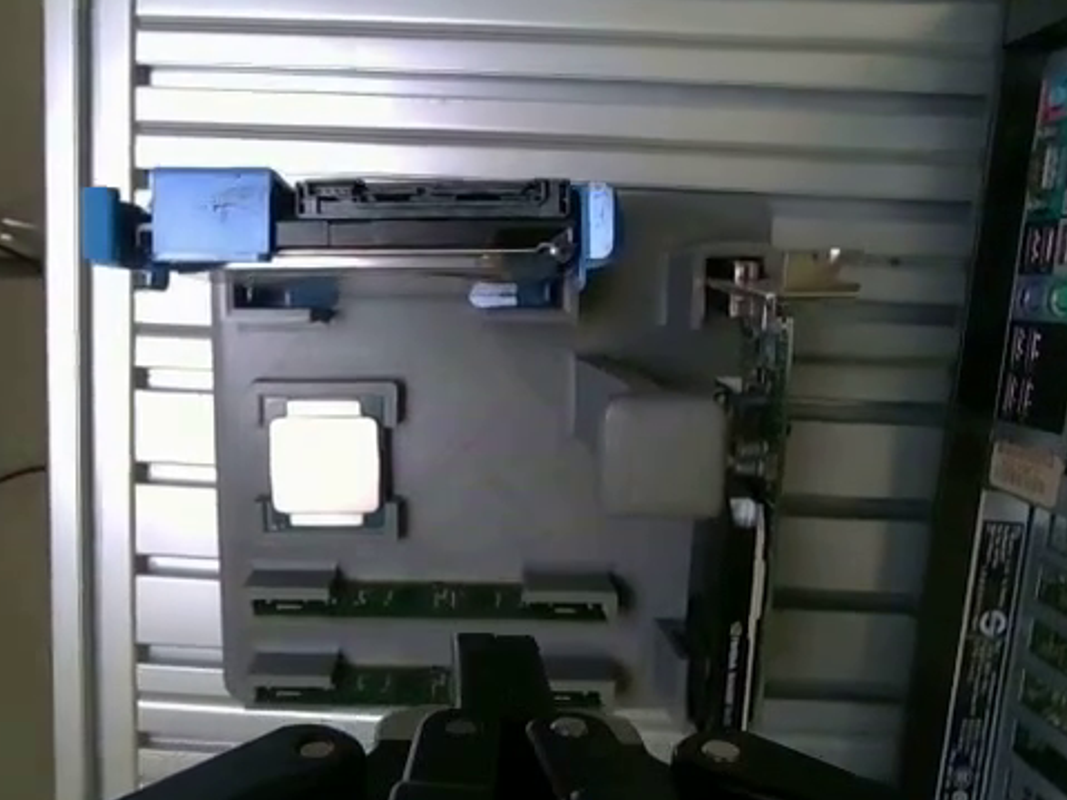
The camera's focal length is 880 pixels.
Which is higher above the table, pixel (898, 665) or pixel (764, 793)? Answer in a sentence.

The one that's higher is pixel (764, 793).

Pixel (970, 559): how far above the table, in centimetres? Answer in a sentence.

Pixel (970, 559) is 1.9 centimetres above the table.

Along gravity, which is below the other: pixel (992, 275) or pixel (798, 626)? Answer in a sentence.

Of pixel (992, 275) and pixel (798, 626), pixel (798, 626) is lower.

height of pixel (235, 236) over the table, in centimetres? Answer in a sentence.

Measured up from the table, pixel (235, 236) is at 16.3 centimetres.

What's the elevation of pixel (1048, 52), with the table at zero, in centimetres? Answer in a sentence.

Pixel (1048, 52) is 2.6 centimetres above the table.

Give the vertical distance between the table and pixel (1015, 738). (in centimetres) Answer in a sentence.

Measured up from the table, pixel (1015, 738) is at 3.1 centimetres.

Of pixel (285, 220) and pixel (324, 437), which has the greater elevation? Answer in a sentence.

Of pixel (285, 220) and pixel (324, 437), pixel (285, 220) is higher.

